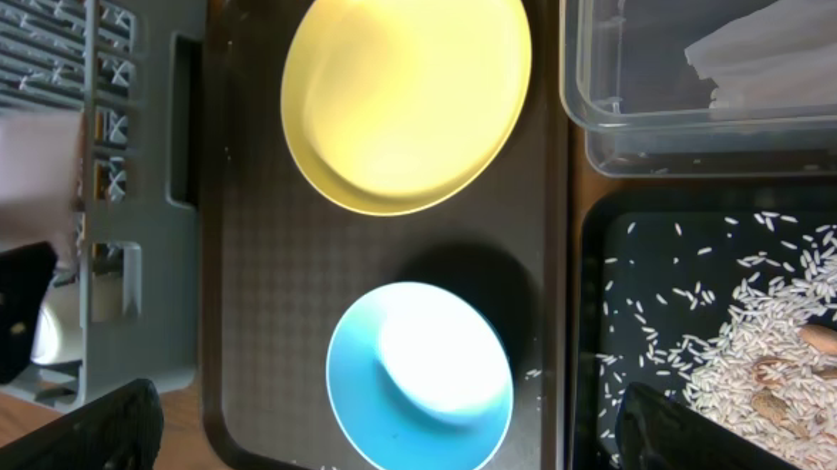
[request] Along the approach direction, how far must the gripper still advance to reach the light blue bowl at (x=423, y=425)? [cm] No need to be exact.
[reply] 17
[request] Along the approach direction, how far must the gripper still advance to reach the yellow plate at (x=407, y=71)? [cm] No need to be exact.
[reply] 28
[request] Based on the wrist camera, what up or down move of the end effector aligns it with the yellow plate at (x=407, y=71)? [cm] No need to be exact.
[reply] 5 up
[request] Left or right of the gripper: the light blue bowl at (x=423, y=425)?
[reply] right
